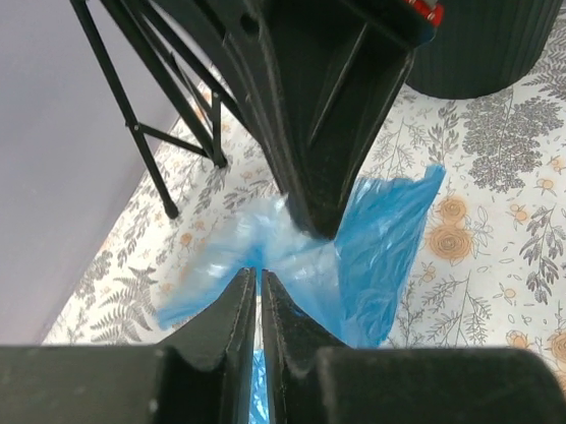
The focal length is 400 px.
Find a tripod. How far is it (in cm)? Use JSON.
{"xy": [142, 23], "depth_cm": 41.6}
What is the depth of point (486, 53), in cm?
44.7
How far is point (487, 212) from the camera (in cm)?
43.7
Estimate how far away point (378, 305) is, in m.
0.172
